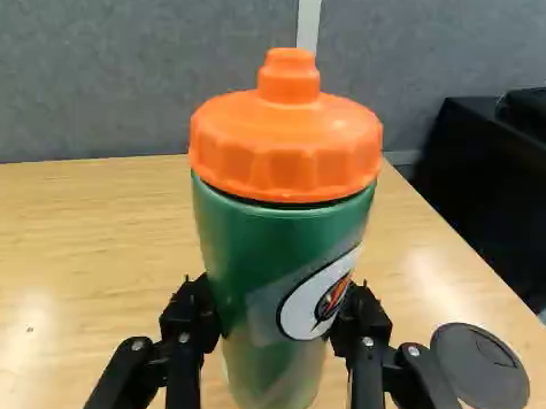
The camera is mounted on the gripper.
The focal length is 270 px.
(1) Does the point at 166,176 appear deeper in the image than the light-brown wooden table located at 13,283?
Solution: yes
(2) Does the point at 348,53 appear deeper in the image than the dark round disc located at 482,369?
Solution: yes
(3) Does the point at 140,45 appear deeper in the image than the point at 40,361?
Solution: yes
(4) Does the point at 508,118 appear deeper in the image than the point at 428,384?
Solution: yes
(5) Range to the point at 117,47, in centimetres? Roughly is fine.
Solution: ~51 centimeters
